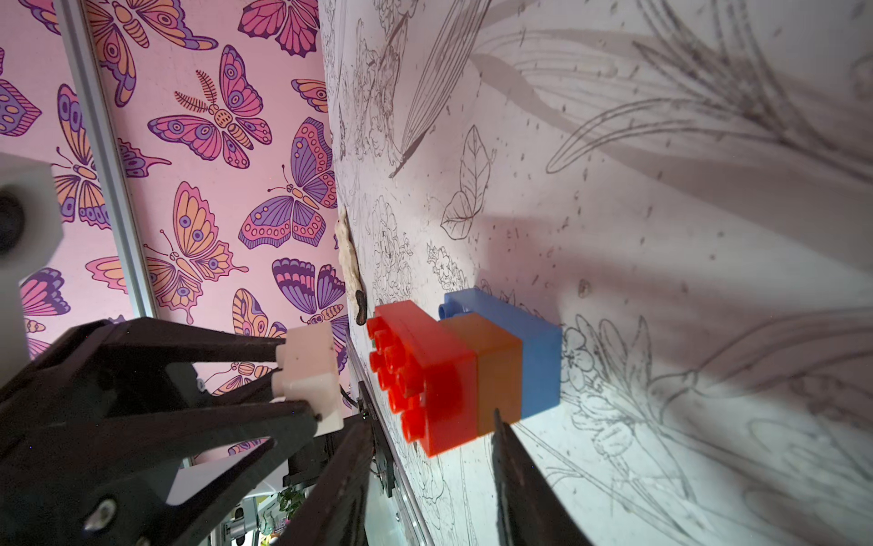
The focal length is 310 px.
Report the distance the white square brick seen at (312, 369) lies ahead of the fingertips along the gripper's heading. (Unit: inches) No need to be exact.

1 inch

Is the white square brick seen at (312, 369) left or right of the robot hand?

left

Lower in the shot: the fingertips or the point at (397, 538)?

the point at (397, 538)

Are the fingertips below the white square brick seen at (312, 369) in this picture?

yes

